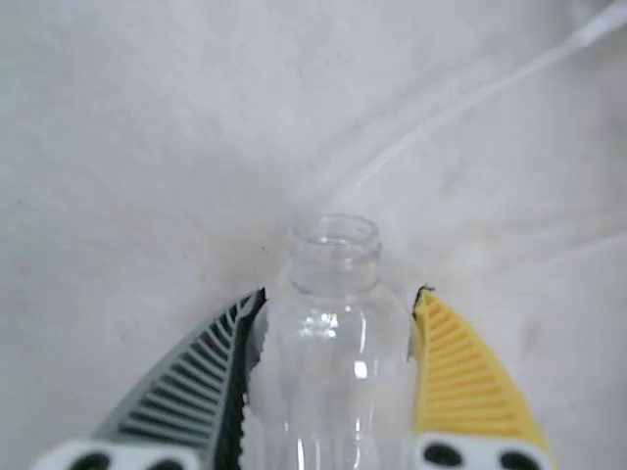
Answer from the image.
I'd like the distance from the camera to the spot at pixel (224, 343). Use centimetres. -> 10.0 cm
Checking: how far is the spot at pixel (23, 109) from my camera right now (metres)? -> 0.131 m
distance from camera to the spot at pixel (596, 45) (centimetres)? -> 12.0 cm
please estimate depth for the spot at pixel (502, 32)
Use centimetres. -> 12.1 cm
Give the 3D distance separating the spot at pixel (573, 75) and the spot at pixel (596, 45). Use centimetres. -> 0.9 cm
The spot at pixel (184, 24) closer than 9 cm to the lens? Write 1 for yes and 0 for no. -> 0
